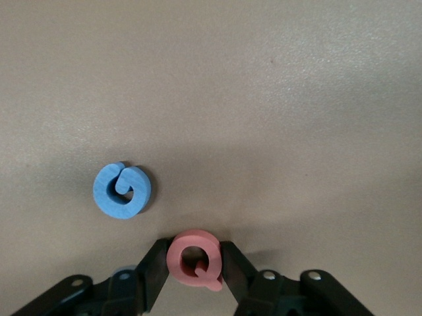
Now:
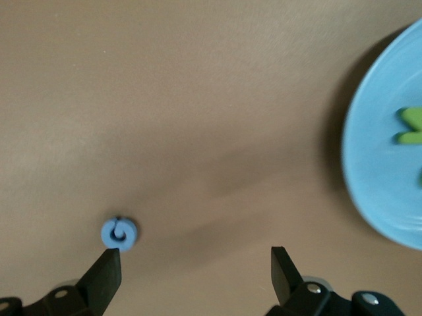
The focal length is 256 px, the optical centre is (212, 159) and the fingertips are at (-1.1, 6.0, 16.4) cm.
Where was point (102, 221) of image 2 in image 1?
[102, 164]
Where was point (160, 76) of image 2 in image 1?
out of view
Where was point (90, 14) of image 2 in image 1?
out of view
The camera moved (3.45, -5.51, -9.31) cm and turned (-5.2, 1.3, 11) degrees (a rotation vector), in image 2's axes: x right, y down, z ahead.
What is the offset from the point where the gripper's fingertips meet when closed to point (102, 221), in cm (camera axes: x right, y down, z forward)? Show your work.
In image 1: (102, 164)
Lens distortion: small
With the camera's turn undone = (102, 164) rotated by (5.2, -1.3, -11) degrees = (96, 162)
Disparity in y = 162 - 221 = -59 px
Pixels from centre = 162 - 159 = 3 px
Depth = (focal length * move down - pixels from centre * move ahead) / disparity = (256 * (-5.51) - 3 * (-9.31)) / (-59) = (-1410.56 - (-27.93)) / (-59) = -1382.63 / (-59) = 23.4 cm
Right of the camera = (x - centre x) * depth / focal length = (102 - 212) * 23.4 / 256 = -10.1 cm
Down from the camera = (y - centre y) * depth / focal length = (221 - 159) * 23.4 / 256 = 5.7 cm
From the fingertips = (right, down, depth) - fingertips = (-10.1, 5.7, 23.4) - (-1.1, 6.0, 16.4) = (-9.0, -0.3, 7.0) cm
Would the fingertips close on that exact spot? no
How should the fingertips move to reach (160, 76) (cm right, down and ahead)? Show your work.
In image 1: out of view, so can't triangulate
Depth by eye: about 20.9 cm
Right of the camera = (x - centre x) * depth / focal length = (160 - 212) * 20.9 / 256 = -4.2 cm
Down from the camera = (y - centre y) * depth / focal length = (76 - 159) * 20.9 / 256 = -6.8 cm
From the fingertips = (right, down, depth) - fingertips = (-4.2, -6.8, 20.9) - (-1.1, 6.0, 16.4) = (-3.1, -12.8, 4.5) cm
Would the fingertips close on that exact spot? no
